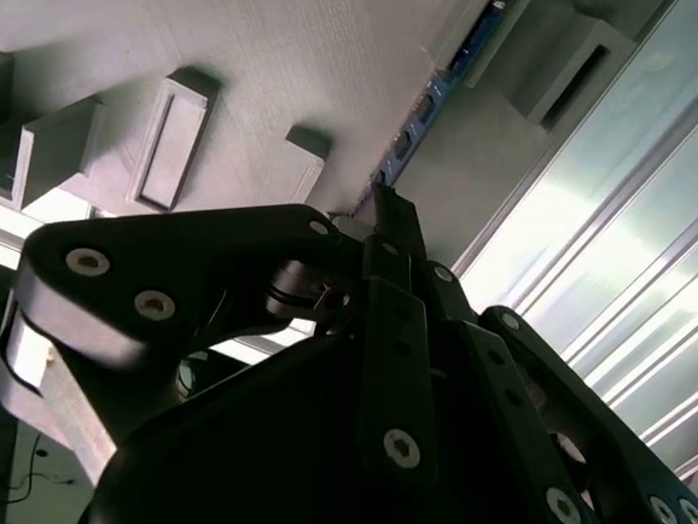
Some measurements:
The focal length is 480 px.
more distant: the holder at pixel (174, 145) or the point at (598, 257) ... The point at (598, 257).
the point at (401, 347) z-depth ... 8.7cm.
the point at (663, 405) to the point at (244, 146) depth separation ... 7.1cm.
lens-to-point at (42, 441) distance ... 151.1cm.
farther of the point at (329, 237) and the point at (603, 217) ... The point at (603, 217).
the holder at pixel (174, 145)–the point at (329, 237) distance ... 9.3cm.
